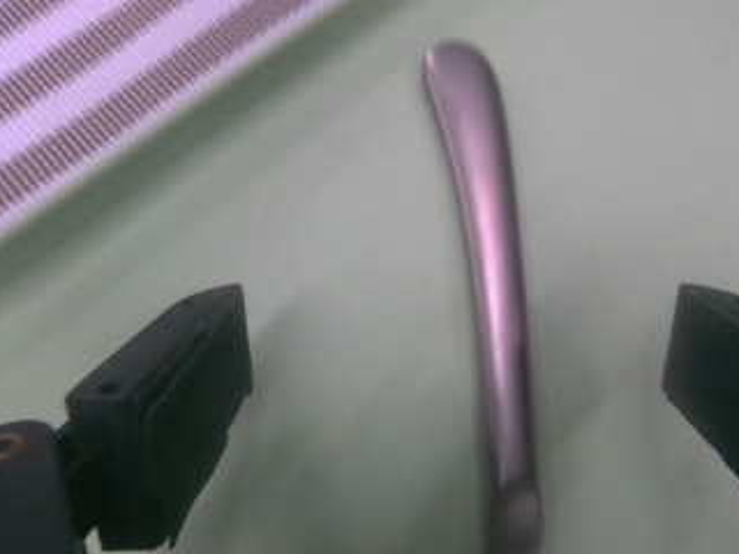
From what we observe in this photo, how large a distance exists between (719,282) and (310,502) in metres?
0.11

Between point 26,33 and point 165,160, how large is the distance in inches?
2.40

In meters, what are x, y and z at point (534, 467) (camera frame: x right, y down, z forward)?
(0.036, 0.041, 0.106)

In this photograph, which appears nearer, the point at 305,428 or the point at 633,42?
the point at 305,428

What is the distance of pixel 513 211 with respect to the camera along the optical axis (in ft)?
0.40

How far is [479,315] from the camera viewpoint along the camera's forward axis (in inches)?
4.53

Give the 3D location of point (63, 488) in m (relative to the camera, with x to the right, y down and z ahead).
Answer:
(-0.031, 0.021, 0.052)

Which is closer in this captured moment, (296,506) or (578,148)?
(296,506)

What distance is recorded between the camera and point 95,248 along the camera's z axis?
4.72 inches

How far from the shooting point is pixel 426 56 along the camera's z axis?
13.4cm

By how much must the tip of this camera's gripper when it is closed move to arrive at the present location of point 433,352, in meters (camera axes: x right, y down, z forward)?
(-0.004, 0.009, 0.001)

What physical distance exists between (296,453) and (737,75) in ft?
0.51

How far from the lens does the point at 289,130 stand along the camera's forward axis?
5.05 inches

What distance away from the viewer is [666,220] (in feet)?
0.40

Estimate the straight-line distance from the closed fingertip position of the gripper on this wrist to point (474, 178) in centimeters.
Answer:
3.5

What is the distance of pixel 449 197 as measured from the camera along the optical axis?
123 millimetres

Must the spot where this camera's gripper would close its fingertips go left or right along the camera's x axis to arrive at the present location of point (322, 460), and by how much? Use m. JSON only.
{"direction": "left", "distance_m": 0.028}

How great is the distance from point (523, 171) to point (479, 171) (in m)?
0.01

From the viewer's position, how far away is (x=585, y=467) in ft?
0.35

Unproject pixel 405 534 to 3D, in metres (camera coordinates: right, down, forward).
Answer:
(0.008, 0.054, 0.103)

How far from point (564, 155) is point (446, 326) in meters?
0.06

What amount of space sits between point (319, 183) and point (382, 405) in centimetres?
5.5

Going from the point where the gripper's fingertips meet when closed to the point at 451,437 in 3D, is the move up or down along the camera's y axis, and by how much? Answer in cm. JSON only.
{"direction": "down", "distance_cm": 2.7}

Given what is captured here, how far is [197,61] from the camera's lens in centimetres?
13.8
